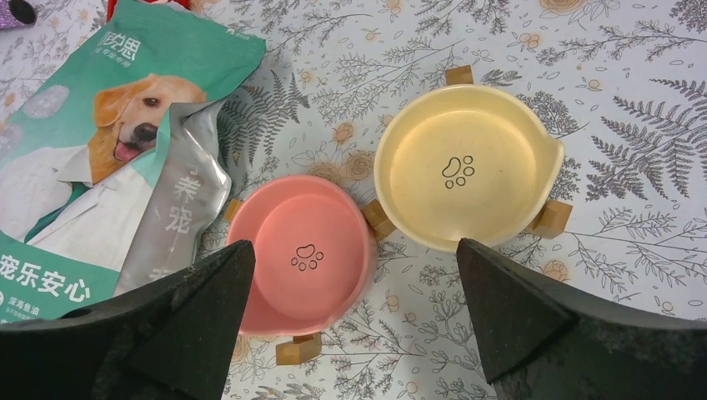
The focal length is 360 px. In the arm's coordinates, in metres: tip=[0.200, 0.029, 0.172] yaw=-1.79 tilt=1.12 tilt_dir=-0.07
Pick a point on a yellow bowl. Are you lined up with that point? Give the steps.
Yellow bowl: pixel (469, 154)
Where the gripper would land, going straight down: (416, 268)
Gap right in the image ~ 0.050 m
Gap up in the image ~ 0.087 m
Image right, in the arm's axes = (cos(yaw), sin(yaw)) = (cos(-1.79), sin(-1.79)) = (-0.217, -0.976)
Image up, in the arm's axes = (-sin(yaw), cos(yaw)) = (0.976, -0.217)
Move = gap right * image right + gap up * image up = 0.050 * (-0.217, -0.976) + 0.087 * (0.976, -0.217) = (0.074, -0.068) m
New position = tip + move = (0.200, 0.029) + (0.074, -0.068) = (0.274, -0.039) m
Length of the move = sqrt(0.074**2 + (-0.068)**2) = 0.100 m
Lined up (within 0.02 m)? 0.100 >= 0.02, so no
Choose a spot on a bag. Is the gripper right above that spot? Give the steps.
Bag: pixel (94, 132)
Where the gripper would land, going straight down: (416, 268)
Gap right in the image ~ -0.263 m
Gap up in the image ~ 0.118 m
Image right, in the arm's axes = (cos(yaw), sin(yaw)) = (cos(-1.79), sin(-1.79)) = (-0.217, -0.976)
Image up, in the arm's axes = (-sin(yaw), cos(yaw)) = (0.976, -0.217)
Move = gap right * image right + gap up * image up = -0.263 * (-0.217, -0.976) + 0.118 * (0.976, -0.217) = (0.172, 0.231) m
New position = tip + move = (0.200, 0.029) + (0.172, 0.231) = (0.372, 0.260) m
Length of the move = sqrt(0.172**2 + 0.231**2) = 0.288 m
Lined up (within 0.02 m)? 0.288 >= 0.02, so no
